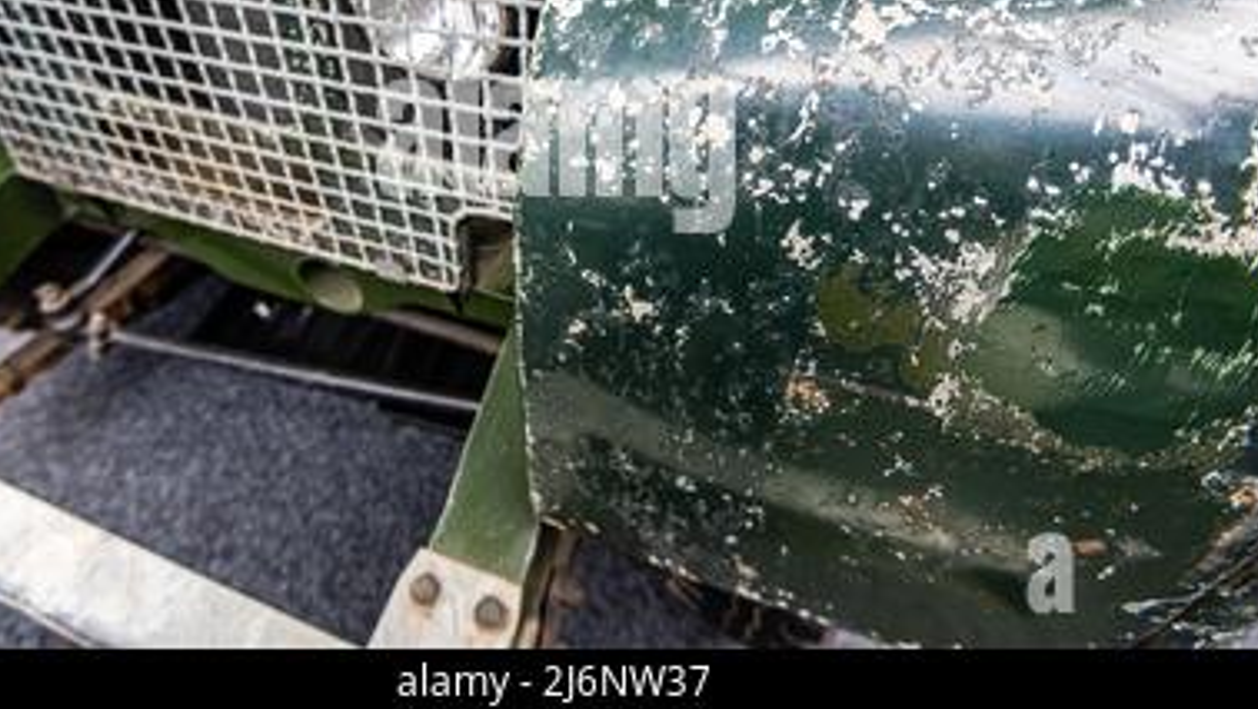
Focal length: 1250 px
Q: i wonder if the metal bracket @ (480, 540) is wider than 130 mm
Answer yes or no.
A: no
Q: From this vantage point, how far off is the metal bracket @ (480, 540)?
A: It's 89.6 cm away.
